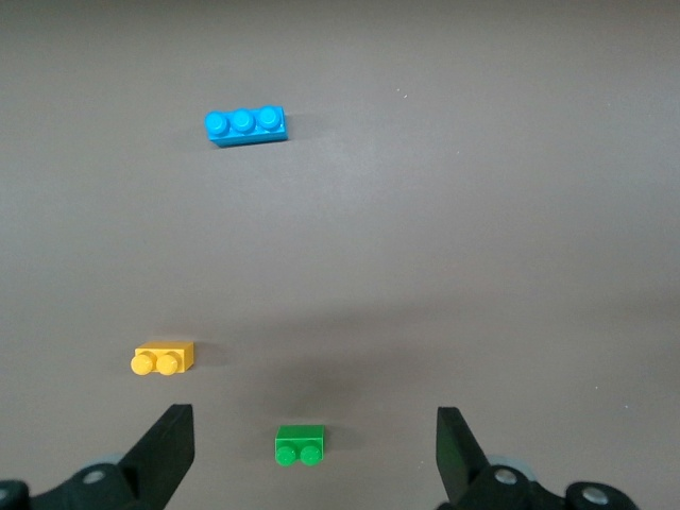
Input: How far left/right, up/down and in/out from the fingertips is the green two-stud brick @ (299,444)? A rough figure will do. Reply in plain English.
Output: Estimate: 0.05 m to the left, 0.21 m down and 0.35 m forward.
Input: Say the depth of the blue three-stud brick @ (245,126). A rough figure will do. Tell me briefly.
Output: 0.49 m or so.
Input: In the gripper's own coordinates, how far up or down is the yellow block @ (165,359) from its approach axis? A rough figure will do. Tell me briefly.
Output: Shift 0.09 m down.
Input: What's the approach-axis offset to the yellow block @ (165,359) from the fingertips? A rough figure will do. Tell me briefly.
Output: Around 0.34 m forward.
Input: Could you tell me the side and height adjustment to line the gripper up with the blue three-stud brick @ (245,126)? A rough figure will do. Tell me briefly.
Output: Approximately 0.11 m to the left and 0.19 m up.
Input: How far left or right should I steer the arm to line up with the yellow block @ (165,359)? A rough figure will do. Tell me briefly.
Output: Approximately 0.21 m to the left.
